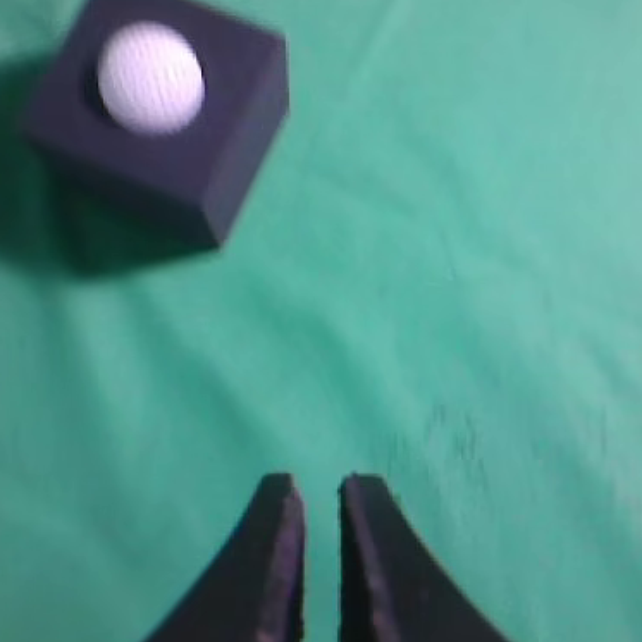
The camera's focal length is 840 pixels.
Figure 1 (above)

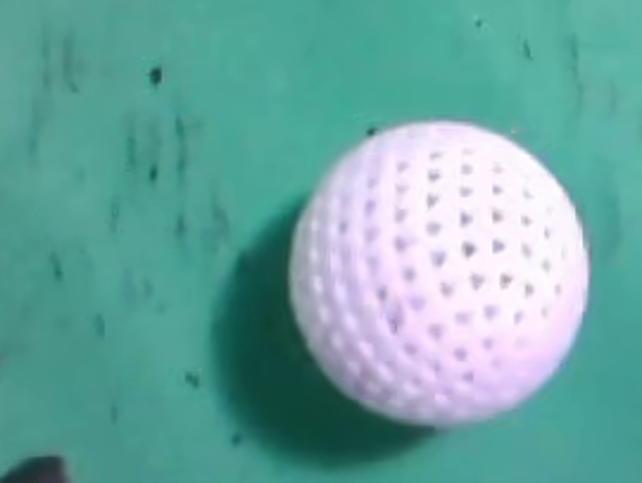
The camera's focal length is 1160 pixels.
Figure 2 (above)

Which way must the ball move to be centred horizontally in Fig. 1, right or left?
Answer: right
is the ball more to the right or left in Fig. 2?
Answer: right
